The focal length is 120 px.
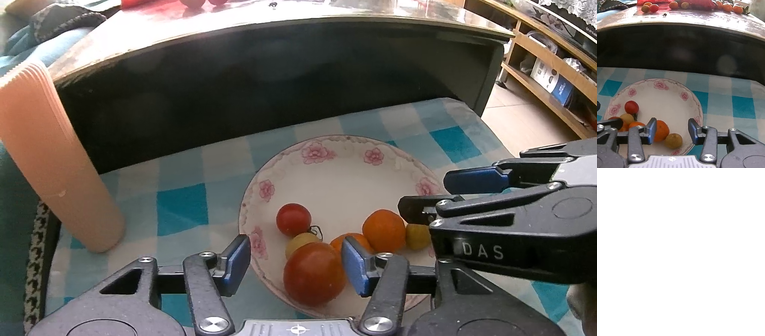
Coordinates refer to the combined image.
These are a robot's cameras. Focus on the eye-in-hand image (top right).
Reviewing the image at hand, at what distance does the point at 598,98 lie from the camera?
0.861ft

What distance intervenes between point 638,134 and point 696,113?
14.1cm

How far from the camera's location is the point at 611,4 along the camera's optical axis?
50.5 cm

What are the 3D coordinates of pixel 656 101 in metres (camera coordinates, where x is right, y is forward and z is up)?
(-0.051, 0.248, -0.036)

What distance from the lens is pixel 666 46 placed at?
266 millimetres

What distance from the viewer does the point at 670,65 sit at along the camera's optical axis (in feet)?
1.00

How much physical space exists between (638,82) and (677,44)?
0.382 ft

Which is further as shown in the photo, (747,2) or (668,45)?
(747,2)

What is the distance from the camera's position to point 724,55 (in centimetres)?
25.8

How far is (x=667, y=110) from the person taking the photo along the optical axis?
0.23 metres

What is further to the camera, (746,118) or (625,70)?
(625,70)

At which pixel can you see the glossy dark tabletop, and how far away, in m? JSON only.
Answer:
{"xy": [704, 19], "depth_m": 0.242}

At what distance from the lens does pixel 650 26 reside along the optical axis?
0.23m

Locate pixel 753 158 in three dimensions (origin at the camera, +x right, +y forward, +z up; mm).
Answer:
(41, 50, -40)

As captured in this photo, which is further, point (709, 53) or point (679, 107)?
point (709, 53)

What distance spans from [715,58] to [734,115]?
0.432ft

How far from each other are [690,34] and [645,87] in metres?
0.14

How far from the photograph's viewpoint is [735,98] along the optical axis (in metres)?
0.26
